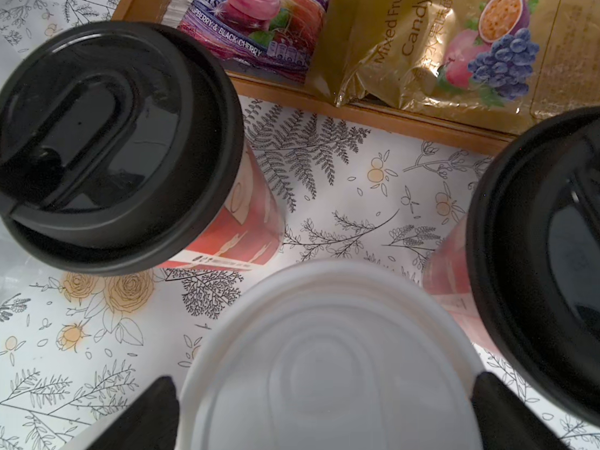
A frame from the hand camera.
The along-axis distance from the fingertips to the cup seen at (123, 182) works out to 38 millimetres.
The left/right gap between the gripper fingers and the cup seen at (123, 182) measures 62 millimetres to the left.
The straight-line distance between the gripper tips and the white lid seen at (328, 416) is 15 millimetres.
